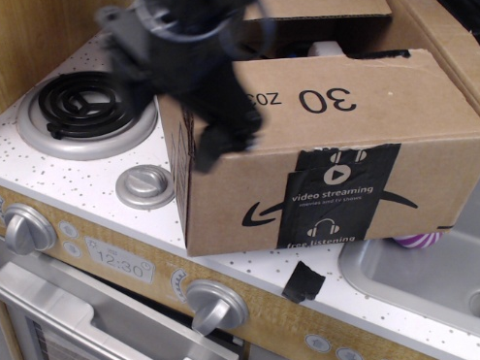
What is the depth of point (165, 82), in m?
0.292
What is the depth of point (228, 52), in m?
0.301
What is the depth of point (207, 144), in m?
0.307
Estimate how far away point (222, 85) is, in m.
0.294
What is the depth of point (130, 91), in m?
0.343
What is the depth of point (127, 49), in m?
0.315
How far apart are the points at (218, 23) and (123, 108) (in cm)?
11.6
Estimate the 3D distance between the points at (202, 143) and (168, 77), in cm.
4.0
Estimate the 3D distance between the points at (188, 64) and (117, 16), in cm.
6.1
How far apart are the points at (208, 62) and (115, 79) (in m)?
0.063
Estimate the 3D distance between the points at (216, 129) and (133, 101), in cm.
7.7
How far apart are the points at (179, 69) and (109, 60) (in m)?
0.057
